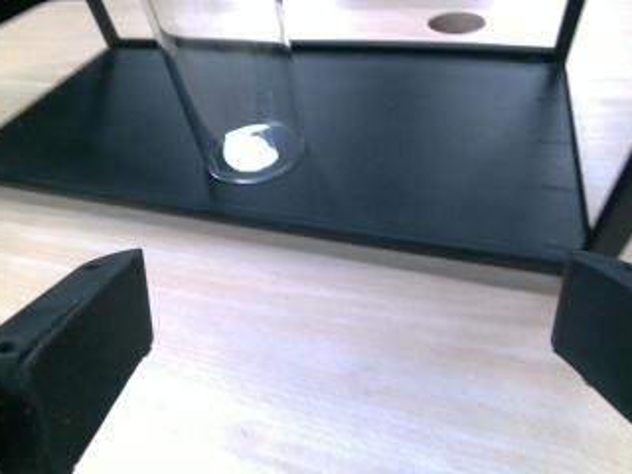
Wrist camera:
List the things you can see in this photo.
A clear cylindrical container with something white at its base, a black shelf or rack with uprights, a light wood-grain surface with a round dark spot or hole, and two black gripper fingers.

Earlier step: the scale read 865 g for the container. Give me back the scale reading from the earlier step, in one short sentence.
The scale read 865 g.

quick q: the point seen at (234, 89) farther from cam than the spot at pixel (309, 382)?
Yes

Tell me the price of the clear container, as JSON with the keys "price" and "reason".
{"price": null, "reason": "The photo doesn't show what the container cost."}

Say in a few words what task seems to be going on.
Possibly reaching for the clear container

